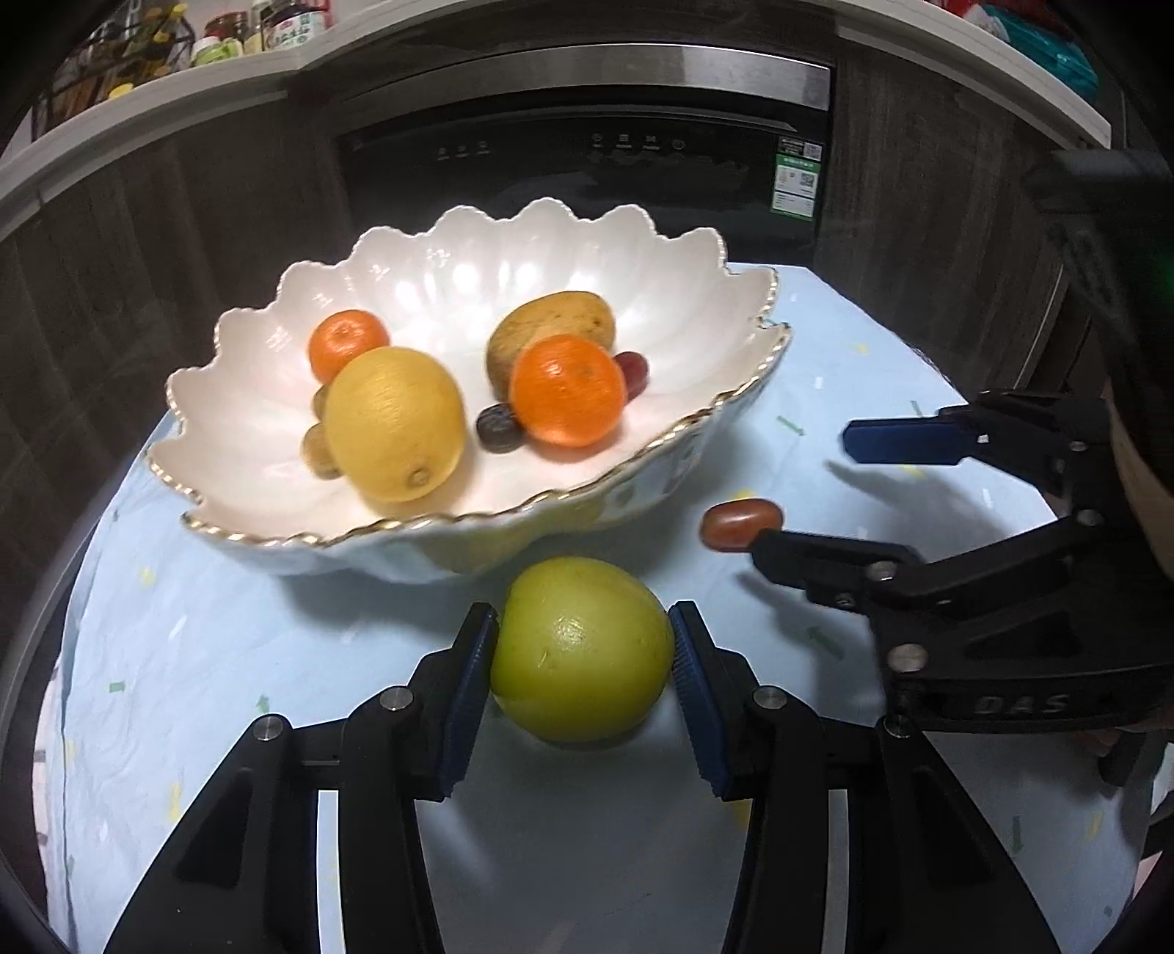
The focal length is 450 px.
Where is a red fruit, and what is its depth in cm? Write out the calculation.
Position in the image: (742, 523)
Endpoints: (736, 499), (746, 551)
Span in pixels = sqrt((746 - 736)^2 + (551 - 499)^2) = 53 px
Physical span: about 1.9 cm
Distance from the camera = focal length * physical span / span in pixels = 450 * 1.9 / 53 = 16.1 cm
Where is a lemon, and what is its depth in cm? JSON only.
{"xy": [397, 423], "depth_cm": 13.5}
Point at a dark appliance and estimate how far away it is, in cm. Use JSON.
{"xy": [588, 162], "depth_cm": 37.6}
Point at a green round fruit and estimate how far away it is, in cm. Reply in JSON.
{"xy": [584, 650], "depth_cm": 9.1}
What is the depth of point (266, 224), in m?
0.39
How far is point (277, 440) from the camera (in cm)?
18.4
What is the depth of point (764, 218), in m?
0.36
